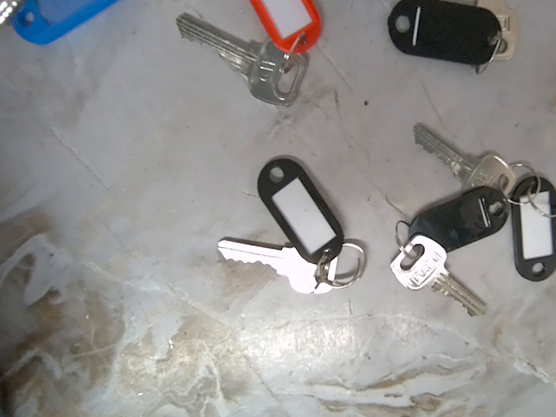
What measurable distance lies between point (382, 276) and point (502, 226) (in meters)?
0.060

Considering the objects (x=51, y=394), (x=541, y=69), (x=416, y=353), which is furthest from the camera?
(x=51, y=394)

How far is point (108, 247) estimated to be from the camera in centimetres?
19.5

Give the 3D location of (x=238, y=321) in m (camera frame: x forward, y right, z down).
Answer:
(0.193, -0.016, 0.049)

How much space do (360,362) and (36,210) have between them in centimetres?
15.4

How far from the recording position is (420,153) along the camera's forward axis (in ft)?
0.556

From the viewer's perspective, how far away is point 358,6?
16.4cm

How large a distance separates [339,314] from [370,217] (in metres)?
0.046

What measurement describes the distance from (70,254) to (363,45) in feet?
0.494

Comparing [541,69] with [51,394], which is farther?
[51,394]

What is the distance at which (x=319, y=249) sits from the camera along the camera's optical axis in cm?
17.7

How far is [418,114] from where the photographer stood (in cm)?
16.7

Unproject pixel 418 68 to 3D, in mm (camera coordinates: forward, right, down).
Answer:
(164, 61, -57)

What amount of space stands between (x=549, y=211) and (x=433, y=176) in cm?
5.8

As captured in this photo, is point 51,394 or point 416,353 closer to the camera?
point 416,353

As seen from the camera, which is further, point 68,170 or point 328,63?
point 68,170

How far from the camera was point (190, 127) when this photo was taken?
0.182 m

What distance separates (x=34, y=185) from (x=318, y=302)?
0.414 feet

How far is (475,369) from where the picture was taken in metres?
0.181

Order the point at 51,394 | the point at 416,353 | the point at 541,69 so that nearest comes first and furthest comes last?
the point at 541,69, the point at 416,353, the point at 51,394

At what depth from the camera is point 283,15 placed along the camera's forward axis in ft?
0.544

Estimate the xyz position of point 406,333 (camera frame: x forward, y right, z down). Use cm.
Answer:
(18.3, 6.3, 5.7)

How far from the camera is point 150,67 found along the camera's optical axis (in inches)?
7.10
